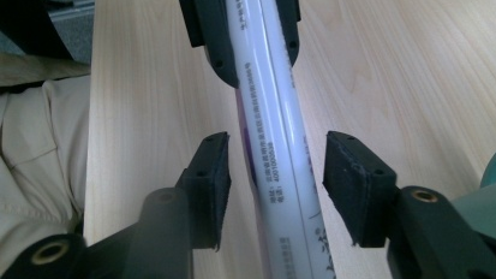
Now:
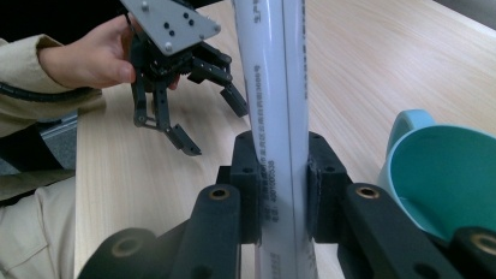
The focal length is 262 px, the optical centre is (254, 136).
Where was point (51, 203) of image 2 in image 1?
[60, 103]
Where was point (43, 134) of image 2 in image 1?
[52, 15]
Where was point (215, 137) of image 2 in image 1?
hidden
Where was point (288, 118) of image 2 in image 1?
moved
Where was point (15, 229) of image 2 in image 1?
[20, 122]
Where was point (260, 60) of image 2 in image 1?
moved
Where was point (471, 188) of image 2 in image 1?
out of view
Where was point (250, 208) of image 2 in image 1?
on the gripper
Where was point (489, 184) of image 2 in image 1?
out of view
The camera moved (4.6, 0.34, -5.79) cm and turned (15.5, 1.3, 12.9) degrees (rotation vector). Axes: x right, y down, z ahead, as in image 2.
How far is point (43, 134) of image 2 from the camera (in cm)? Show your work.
Same point in image 1: (52, 15)
Lens distortion: small
Corrected for the turn = (52, 15) rotated by (-15.5, -1.3, -12.9) degrees = (42, 136)
Shift in y = 136 − 134 = 2 px, too small to triangulate
Depth ≈ 118.3 cm
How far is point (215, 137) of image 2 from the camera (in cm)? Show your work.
Same point in image 1: hidden, so can't triangulate
Depth ≈ 31.7 cm
